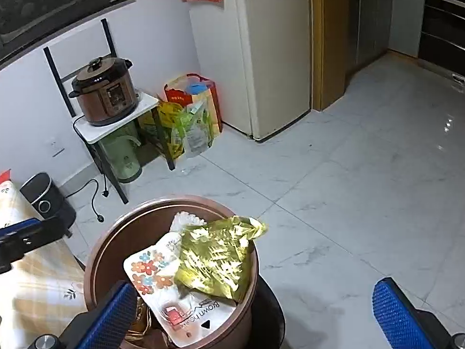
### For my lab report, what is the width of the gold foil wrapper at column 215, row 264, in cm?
Approximately 9.5 cm.

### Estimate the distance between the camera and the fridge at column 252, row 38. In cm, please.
I'd estimate 119.4 cm.

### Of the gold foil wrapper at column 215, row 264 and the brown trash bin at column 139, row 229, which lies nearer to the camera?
I'd say the gold foil wrapper.

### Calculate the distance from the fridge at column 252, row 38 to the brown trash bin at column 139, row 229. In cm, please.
Approximately 108.5 cm.

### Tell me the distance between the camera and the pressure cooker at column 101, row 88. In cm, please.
Looks like 103.4 cm.

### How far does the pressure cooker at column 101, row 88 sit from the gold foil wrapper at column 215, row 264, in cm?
I'd say 103.9 cm.

